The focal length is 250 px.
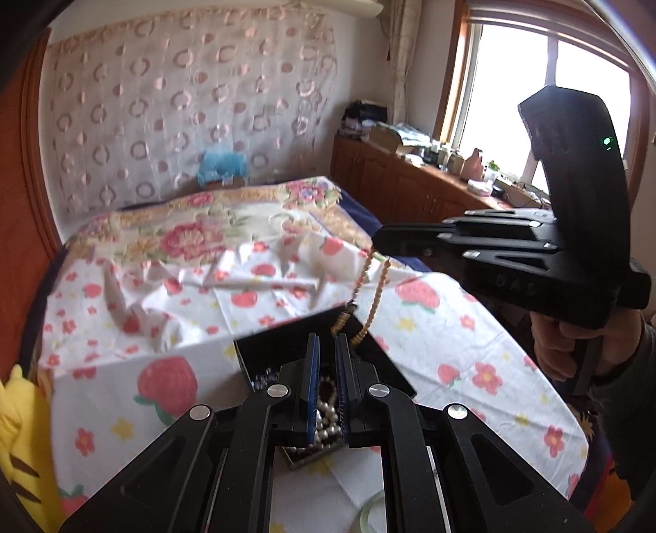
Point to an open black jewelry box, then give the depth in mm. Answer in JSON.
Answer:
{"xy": [283, 348], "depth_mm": 251}

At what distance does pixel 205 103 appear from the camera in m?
1.295

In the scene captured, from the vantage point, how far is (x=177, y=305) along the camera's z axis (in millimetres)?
609

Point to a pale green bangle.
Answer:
(369, 513)

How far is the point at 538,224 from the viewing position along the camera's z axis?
115 mm

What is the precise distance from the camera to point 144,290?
0.606m

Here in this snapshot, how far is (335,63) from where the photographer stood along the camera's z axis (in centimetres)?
147.4

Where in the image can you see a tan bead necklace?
(380,283)

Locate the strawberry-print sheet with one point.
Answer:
[122,401]

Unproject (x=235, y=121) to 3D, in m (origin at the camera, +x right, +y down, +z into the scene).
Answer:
(-0.681, -1.157, 1.507)

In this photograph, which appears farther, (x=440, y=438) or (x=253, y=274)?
(x=253, y=274)

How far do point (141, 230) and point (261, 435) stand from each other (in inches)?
46.23

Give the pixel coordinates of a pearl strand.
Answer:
(328,414)

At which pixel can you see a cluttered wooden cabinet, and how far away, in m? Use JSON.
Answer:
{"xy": [410, 184], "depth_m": 1.466}

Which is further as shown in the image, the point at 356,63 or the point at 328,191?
the point at 356,63

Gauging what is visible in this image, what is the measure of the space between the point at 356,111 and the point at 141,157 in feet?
5.549

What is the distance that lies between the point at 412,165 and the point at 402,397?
1606 mm

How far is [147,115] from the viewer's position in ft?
3.610

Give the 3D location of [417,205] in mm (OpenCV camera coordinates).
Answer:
(560, -458, 1466)

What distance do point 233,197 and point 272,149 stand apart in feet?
2.871

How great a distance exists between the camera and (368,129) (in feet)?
5.662

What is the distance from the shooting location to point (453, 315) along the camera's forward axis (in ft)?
1.196

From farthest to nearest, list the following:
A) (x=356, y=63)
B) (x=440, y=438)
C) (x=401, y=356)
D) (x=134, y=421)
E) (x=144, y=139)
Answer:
(x=356, y=63) > (x=144, y=139) > (x=401, y=356) > (x=134, y=421) > (x=440, y=438)
